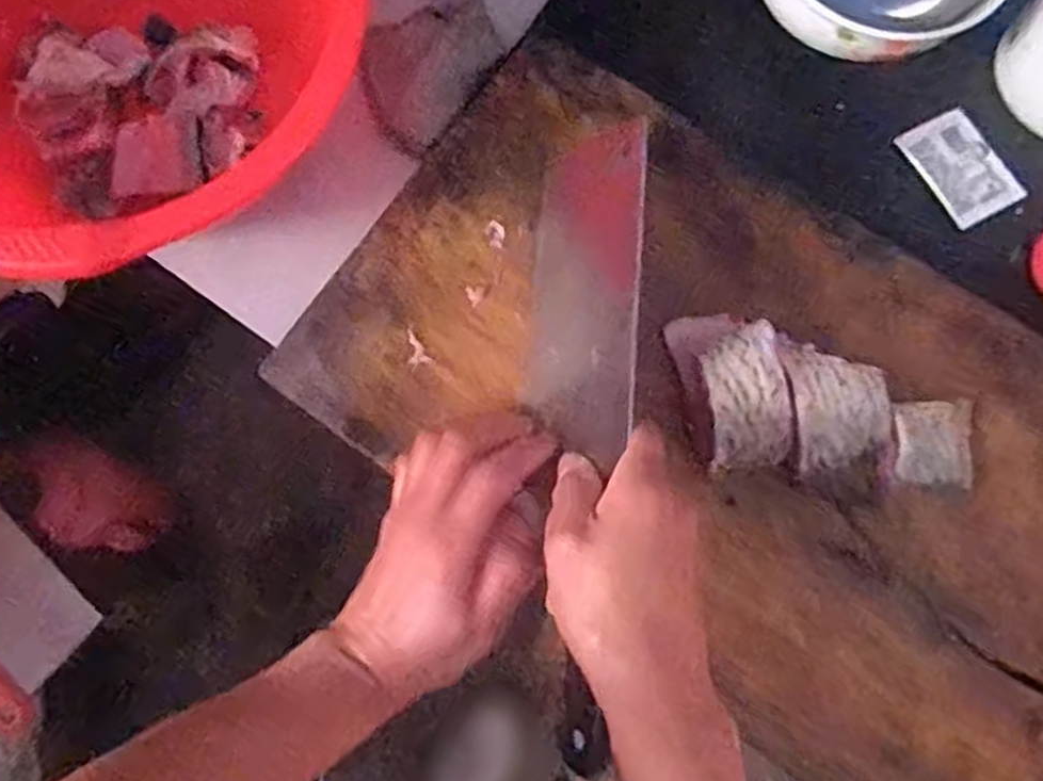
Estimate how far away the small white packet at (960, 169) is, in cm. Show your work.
Endpoints: (925, 121), (997, 215)
Physical size ≈ 7.3 cm
Size in pixels = √((997 - 925)² + (215 - 121)²) = 118 px
Focal length ≈ 820 px
Distance from the camera = focal length · physical size / size in pixels = 820 · 7.3 / 118 = 50.7 cm
